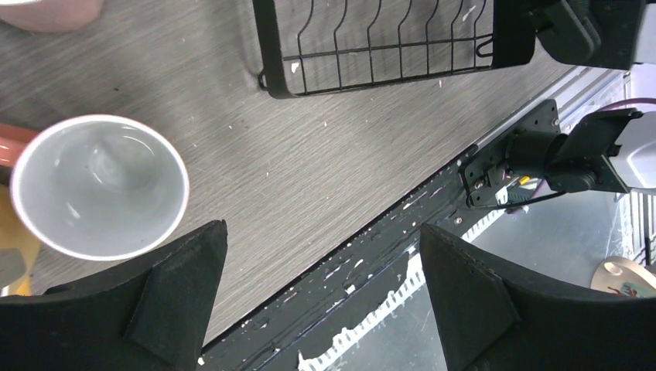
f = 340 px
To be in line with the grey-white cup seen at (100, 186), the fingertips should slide 17.4 cm left.
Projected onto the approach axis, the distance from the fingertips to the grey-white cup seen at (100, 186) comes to 8.4 cm.
